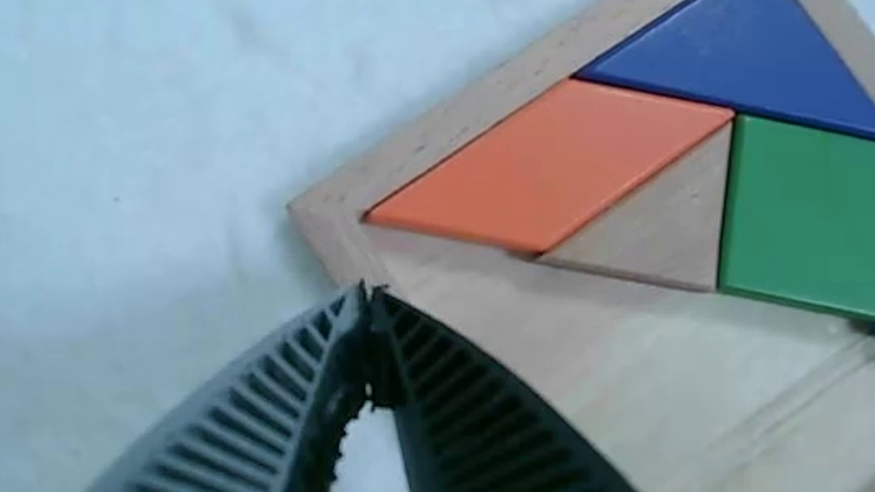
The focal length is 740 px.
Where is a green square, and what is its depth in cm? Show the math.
Position in the image: (813, 214)
Endpoints: (799, 302), (830, 133)
Span in the image = √((830 − 799)² + (302 − 133)²) = 172 px
Physical span ≈ 3.4 cm
Depth = focal length × physical span ÷ span in the image = 740 × 3.4 ÷ 172 = 14.6 cm
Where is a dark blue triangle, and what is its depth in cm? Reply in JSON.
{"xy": [748, 48], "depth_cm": 14.9}
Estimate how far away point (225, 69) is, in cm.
15.2
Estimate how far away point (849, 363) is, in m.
0.147
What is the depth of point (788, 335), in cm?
14.8
